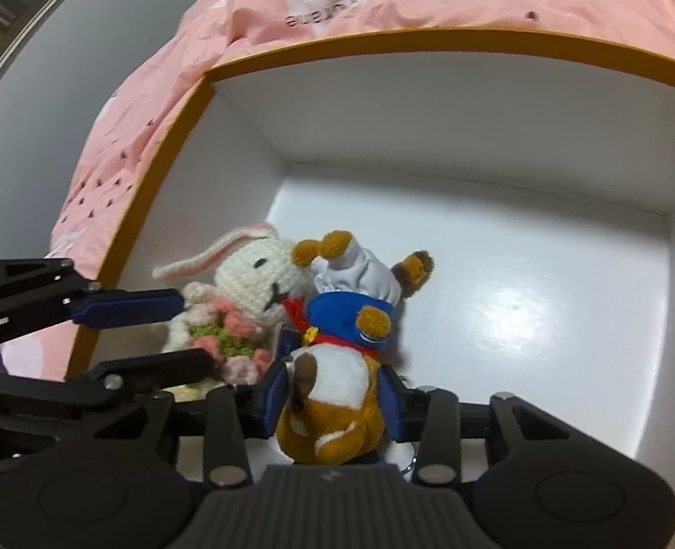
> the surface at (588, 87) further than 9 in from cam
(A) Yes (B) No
B
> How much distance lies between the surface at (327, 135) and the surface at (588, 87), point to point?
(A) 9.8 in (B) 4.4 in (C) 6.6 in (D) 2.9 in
C
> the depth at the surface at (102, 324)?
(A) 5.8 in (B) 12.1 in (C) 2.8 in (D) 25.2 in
A
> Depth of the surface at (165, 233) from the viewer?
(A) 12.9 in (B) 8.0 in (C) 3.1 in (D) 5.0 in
B
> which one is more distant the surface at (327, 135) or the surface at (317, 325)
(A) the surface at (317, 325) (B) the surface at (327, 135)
B
